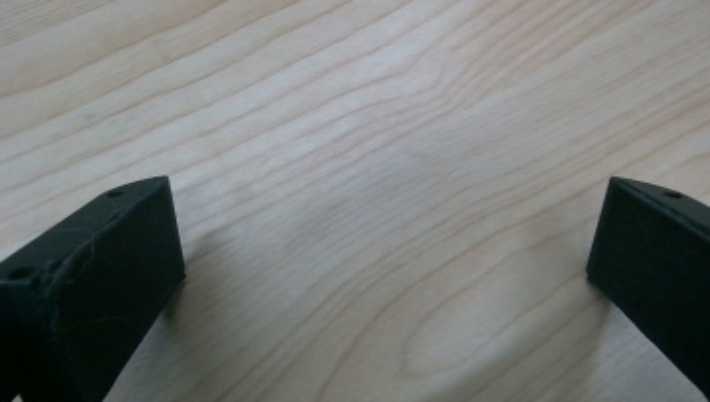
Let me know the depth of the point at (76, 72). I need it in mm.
123
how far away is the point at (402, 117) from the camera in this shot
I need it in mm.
119
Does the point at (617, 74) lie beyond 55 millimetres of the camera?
yes
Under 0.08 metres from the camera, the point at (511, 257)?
no
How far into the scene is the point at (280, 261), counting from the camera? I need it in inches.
4.1
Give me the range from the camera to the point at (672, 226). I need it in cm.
6.8
